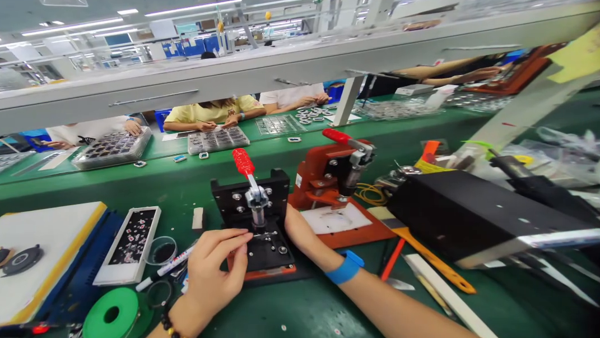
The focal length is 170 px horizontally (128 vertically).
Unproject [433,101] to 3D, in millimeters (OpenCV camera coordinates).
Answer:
(567, -425, 1102)

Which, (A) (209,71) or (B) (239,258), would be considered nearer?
(A) (209,71)

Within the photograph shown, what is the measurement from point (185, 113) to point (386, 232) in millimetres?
1055

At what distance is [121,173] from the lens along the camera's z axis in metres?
0.504

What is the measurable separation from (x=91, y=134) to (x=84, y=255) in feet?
3.542

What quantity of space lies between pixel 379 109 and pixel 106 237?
1.277 m

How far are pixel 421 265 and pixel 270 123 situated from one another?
0.809 m

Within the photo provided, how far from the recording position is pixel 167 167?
1.838 feet

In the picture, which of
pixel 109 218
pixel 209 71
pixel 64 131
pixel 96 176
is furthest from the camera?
pixel 64 131

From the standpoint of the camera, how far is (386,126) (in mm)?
1006

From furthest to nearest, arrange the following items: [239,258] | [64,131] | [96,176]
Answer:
[64,131]
[96,176]
[239,258]

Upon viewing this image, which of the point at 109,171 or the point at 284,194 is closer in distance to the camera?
the point at 284,194

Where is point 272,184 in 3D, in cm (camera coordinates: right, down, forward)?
(-3.8, 2.9, 25.7)

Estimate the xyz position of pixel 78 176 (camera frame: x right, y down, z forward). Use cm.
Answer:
(-88.9, 6.2, 44.8)

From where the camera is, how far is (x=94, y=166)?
49.1 centimetres

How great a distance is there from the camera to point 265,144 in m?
0.760

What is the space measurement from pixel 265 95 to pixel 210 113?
0.448 meters

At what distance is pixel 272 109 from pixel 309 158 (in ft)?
3.446

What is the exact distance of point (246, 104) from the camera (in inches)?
38.03

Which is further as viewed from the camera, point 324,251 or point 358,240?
point 358,240

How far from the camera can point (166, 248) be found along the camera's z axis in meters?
0.317

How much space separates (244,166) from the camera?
0.212m

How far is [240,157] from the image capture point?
0.732 feet
